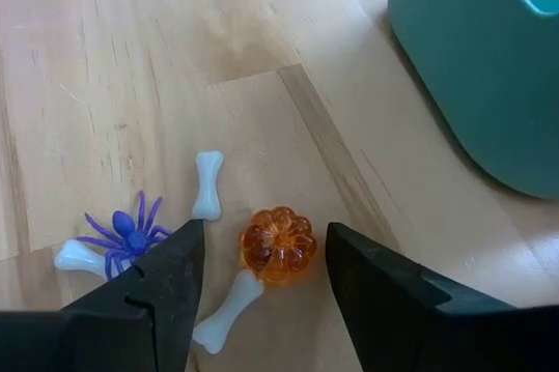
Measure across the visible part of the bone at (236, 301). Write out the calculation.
Physical span ≈ 2.4 cm
Edge pixels: (203, 344), (256, 278)
Apparent span = √((256 − 203)² + (344 − 278)²) = 85 px
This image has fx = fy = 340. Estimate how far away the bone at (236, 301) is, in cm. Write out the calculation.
Depth = focal length × physical span / apparent span = 340 × 2.4 / 85 = 9.6 cm
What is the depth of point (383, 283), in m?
0.07
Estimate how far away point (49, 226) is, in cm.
10.9
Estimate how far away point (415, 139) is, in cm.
13.2
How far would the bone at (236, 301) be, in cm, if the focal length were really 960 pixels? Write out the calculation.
Depth = focal length × physical span / apparent span = 960 × 2.4 / 85 = 27.1 cm
